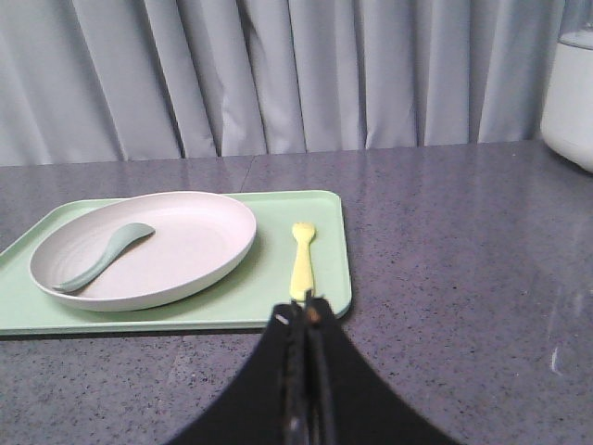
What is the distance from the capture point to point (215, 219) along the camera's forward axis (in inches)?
21.94

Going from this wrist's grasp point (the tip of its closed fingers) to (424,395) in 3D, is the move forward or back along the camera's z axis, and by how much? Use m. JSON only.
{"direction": "forward", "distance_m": 0.191}

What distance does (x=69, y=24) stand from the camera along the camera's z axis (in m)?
0.72

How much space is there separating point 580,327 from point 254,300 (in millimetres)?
264

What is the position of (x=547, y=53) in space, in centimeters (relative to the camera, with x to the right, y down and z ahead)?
(39.0, -24.3, 70.7)

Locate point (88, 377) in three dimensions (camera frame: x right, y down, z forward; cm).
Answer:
(-15.3, 12.4, 34.4)

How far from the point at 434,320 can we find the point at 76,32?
0.69 metres

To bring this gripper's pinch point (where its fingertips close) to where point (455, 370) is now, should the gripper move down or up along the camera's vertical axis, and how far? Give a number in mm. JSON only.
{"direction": "down", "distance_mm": 80}

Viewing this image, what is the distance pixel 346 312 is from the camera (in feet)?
1.28

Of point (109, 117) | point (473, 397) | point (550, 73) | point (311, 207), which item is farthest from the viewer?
point (109, 117)

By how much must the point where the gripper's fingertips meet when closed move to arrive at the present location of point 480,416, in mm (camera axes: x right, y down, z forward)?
(115, 97, 174)

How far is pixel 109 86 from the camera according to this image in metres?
0.76

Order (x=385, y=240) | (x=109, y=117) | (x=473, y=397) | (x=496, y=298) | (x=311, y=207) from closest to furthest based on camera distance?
(x=473, y=397) < (x=496, y=298) < (x=385, y=240) < (x=311, y=207) < (x=109, y=117)

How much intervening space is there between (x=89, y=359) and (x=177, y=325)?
71 millimetres

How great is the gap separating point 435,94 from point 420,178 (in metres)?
0.17

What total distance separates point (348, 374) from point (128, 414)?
0.28 m

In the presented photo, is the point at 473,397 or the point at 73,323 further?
the point at 73,323

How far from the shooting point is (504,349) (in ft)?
1.12

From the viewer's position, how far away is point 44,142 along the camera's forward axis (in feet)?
2.67

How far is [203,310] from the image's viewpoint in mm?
406

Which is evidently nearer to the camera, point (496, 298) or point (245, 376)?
point (245, 376)

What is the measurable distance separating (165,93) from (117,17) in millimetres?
131

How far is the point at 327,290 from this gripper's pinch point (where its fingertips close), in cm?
30.6

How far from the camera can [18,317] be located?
417mm

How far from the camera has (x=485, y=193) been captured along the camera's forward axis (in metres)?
0.59

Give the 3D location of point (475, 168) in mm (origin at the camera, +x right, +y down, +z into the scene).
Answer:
(268, -64, 673)

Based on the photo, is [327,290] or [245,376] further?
[327,290]
